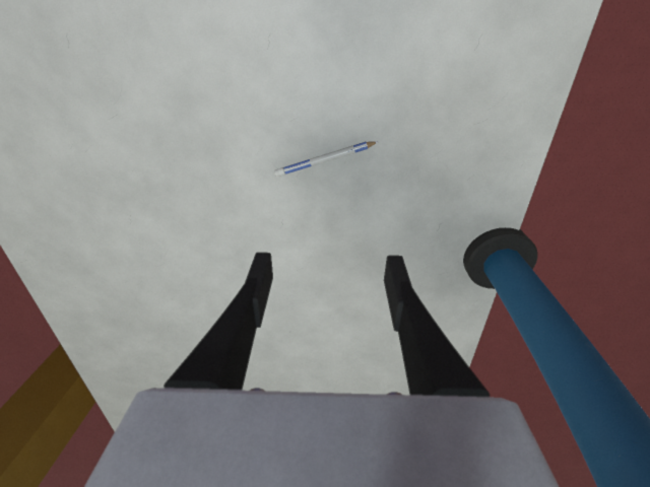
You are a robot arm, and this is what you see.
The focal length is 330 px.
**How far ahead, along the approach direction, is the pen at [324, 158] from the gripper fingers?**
24.9 centimetres

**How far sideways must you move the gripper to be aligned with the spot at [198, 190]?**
left 17.1 centimetres

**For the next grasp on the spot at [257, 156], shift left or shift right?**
left

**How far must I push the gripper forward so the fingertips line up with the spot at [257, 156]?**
26.0 centimetres

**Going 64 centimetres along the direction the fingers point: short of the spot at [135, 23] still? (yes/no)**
no

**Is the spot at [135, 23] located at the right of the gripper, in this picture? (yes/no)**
no

